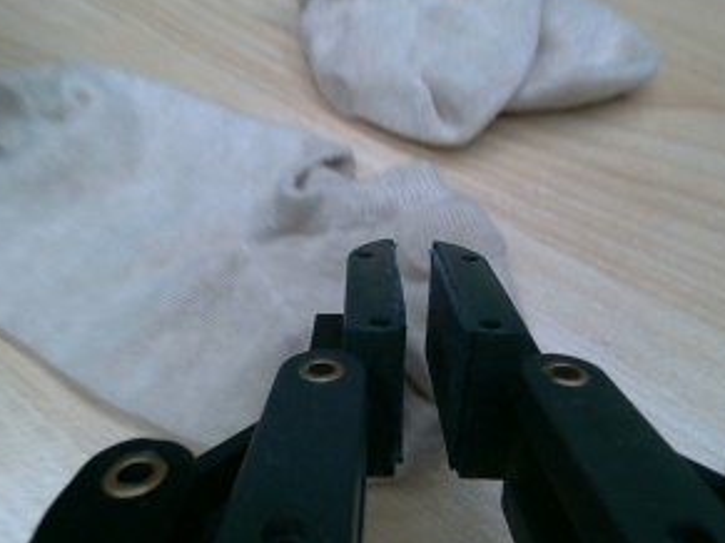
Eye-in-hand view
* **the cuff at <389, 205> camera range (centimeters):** 13
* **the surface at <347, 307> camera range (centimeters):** 8
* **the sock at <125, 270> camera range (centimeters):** 13
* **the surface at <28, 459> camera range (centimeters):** 11
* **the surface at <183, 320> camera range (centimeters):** 12
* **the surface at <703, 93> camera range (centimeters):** 17
